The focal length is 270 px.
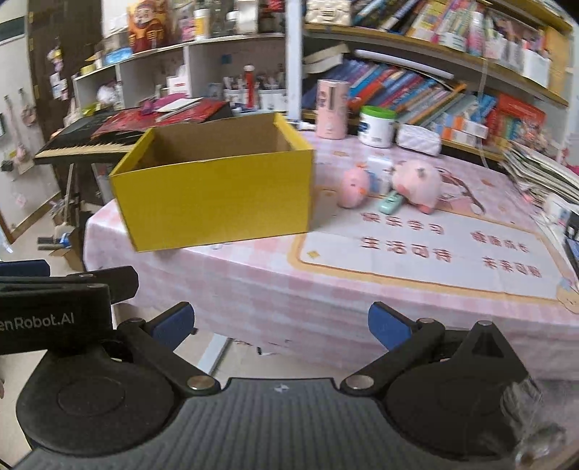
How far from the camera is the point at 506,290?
0.271m

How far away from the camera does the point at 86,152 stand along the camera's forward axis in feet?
2.312

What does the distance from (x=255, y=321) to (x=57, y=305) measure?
13.05 inches

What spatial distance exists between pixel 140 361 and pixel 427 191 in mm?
429

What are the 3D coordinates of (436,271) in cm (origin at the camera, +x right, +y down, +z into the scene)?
(20.4, 4.1, 30.8)

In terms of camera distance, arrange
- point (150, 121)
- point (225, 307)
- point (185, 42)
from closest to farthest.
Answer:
point (225, 307) → point (150, 121) → point (185, 42)

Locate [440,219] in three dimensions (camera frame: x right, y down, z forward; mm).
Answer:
(275, -35, 400)

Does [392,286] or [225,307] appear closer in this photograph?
[392,286]

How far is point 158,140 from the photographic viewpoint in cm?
43.5

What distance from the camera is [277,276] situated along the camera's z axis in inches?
12.39

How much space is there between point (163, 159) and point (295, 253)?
1.039 ft

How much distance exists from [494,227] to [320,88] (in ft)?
1.763

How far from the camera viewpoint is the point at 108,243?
1.343 ft

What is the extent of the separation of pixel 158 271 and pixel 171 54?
1.152m

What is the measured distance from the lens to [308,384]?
0.056 meters

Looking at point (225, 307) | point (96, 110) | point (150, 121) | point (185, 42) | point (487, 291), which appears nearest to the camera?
point (487, 291)

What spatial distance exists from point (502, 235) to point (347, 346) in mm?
351

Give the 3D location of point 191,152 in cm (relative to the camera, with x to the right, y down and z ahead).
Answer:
(-16.2, -16.3, 46.5)

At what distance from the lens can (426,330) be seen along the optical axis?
3.12 inches

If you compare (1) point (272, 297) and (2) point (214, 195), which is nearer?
(2) point (214, 195)

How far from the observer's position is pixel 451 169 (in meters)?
0.584

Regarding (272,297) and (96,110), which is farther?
(96,110)

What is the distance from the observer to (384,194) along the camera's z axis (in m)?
0.450
